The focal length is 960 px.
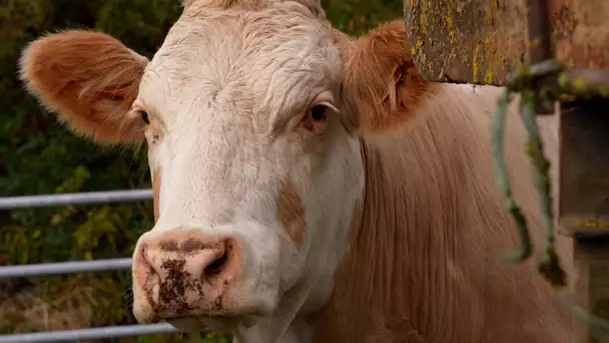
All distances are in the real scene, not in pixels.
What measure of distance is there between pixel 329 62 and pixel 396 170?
1.83 ft

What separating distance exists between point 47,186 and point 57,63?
4.08 metres

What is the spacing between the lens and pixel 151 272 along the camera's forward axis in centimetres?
229

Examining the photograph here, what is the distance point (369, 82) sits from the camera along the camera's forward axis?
2934 mm

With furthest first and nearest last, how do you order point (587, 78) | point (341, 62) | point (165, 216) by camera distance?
point (341, 62)
point (165, 216)
point (587, 78)

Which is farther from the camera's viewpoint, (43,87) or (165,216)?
(43,87)

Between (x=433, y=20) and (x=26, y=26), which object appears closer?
(x=433, y=20)

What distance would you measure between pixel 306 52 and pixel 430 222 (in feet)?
2.66

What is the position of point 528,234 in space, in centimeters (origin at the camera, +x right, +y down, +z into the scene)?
(31, 9, 132)

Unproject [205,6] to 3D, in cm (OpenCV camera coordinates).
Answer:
(-30, -50, 290)

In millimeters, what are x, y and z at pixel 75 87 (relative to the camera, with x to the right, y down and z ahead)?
(-790, -289, 3297)

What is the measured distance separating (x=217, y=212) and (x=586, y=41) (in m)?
1.29

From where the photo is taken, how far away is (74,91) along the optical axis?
3301 millimetres

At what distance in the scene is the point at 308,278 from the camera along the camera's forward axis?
9.33 ft

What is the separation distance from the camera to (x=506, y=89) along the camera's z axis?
4.24 ft

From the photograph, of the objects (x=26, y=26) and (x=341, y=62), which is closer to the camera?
(x=341, y=62)

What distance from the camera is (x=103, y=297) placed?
261 inches

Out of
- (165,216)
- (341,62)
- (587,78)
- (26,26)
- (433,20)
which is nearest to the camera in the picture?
(587,78)

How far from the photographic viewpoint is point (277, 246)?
254 centimetres

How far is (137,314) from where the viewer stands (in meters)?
2.41

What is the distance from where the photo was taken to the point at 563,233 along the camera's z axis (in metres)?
1.36

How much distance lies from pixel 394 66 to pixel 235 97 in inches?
23.4

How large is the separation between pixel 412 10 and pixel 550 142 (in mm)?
1736
